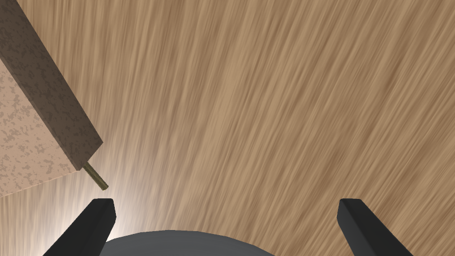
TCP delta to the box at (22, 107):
left: 8.1 centimeters; up: 2.9 centimeters; forward: 2.4 centimeters
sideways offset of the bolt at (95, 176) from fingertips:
left: 7.0 centimeters
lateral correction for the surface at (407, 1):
right: 7.5 centimeters
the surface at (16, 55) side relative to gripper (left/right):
left
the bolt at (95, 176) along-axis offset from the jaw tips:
4.8 centimeters
